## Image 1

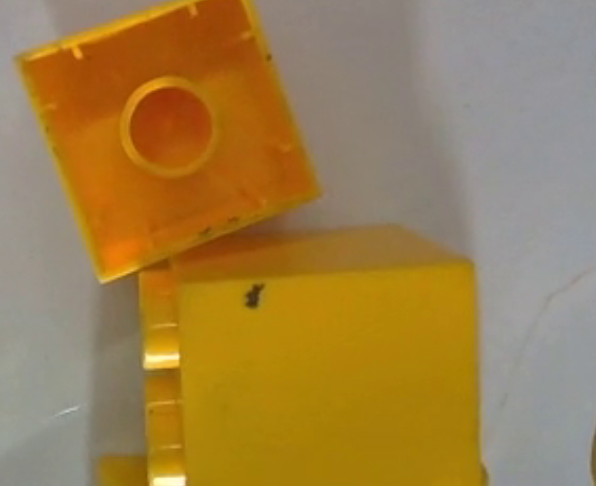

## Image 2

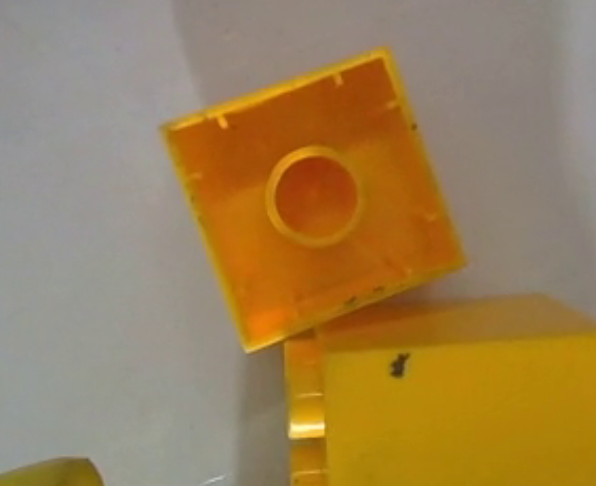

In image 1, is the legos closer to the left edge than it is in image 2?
yes
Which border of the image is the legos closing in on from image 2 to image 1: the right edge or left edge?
left edge
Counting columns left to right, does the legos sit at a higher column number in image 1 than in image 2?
no
